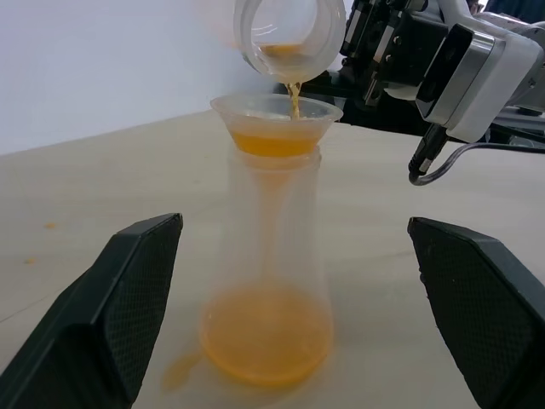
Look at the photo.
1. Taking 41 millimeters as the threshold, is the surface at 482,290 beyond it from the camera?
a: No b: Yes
b: Yes
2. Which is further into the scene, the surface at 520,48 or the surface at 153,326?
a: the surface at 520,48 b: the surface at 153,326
a: the surface at 520,48
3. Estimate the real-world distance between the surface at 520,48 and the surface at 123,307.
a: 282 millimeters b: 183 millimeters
b: 183 millimeters
